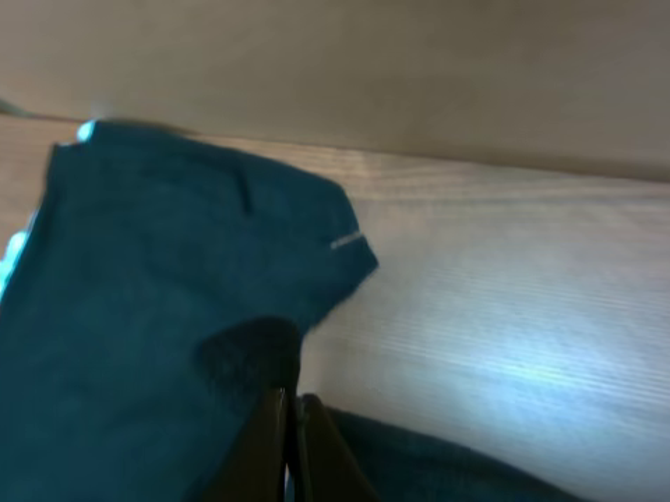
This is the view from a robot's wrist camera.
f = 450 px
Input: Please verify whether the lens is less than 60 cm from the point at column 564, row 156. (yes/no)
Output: yes
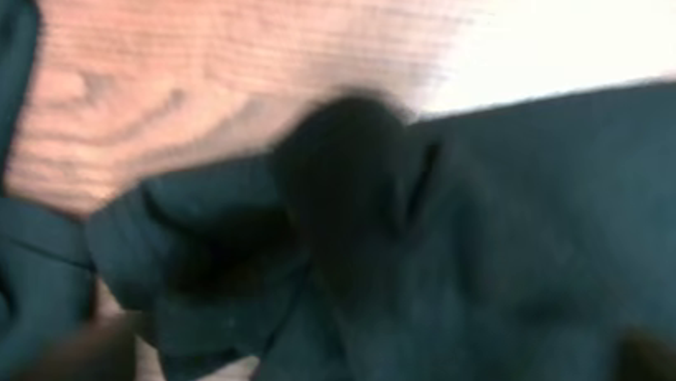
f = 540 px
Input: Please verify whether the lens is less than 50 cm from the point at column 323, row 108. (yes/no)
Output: yes
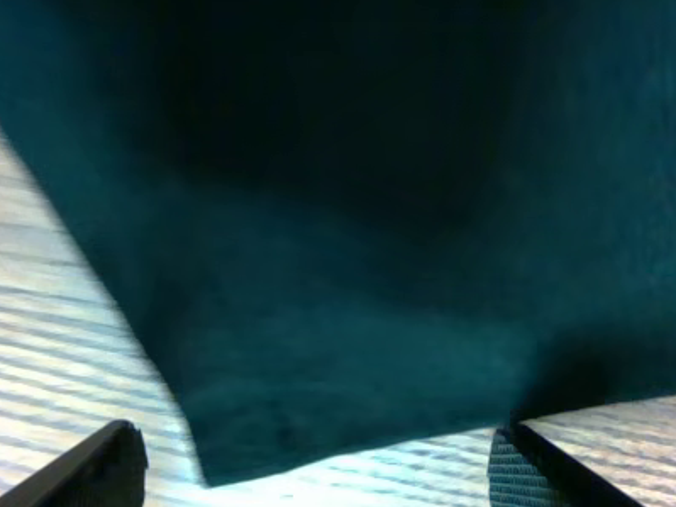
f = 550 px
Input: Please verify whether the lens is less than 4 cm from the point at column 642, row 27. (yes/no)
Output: no
